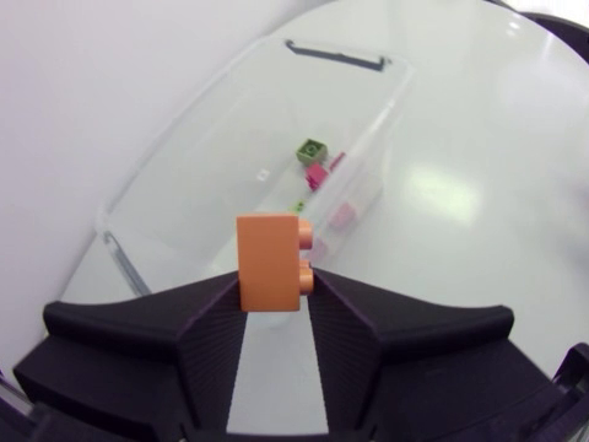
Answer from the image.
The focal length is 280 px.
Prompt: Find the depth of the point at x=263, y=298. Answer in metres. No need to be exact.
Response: 0.09

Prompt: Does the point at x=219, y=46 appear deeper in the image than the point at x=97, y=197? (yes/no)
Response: yes

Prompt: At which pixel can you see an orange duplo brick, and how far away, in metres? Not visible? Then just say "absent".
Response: x=270, y=260, 0.09 m

